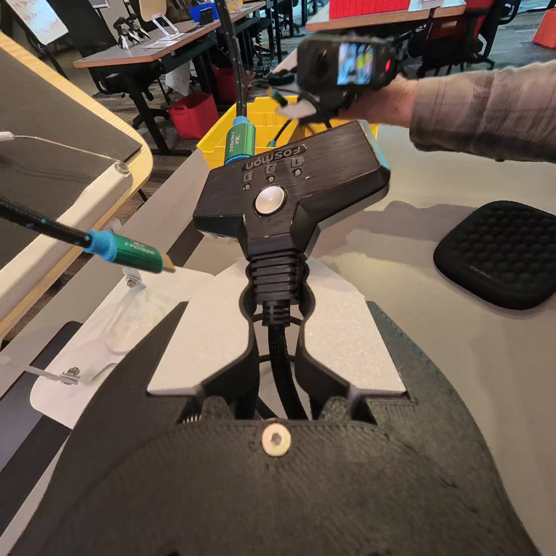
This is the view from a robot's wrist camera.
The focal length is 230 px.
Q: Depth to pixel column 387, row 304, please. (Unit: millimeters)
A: Maybe 296 mm.
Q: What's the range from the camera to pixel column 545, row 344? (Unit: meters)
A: 0.247 m.
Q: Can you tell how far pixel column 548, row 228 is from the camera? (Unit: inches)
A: Depth: 12.2 in.
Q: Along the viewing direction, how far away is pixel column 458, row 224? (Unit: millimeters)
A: Close to 339 mm.
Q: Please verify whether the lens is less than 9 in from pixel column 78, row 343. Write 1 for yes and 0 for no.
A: 0
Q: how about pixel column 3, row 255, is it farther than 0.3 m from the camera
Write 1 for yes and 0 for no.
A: 0
